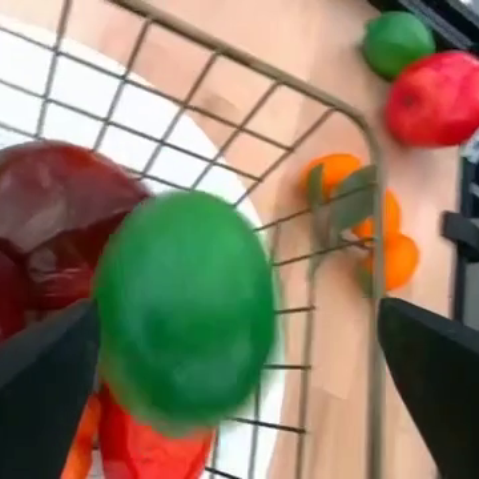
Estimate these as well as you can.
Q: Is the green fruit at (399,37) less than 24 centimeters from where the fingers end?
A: No
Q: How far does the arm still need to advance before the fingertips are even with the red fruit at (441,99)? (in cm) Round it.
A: 26 centimeters
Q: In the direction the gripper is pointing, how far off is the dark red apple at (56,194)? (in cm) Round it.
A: 8 centimeters
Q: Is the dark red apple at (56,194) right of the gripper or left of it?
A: Left
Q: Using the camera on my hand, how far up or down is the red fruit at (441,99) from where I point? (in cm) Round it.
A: 5 centimeters up
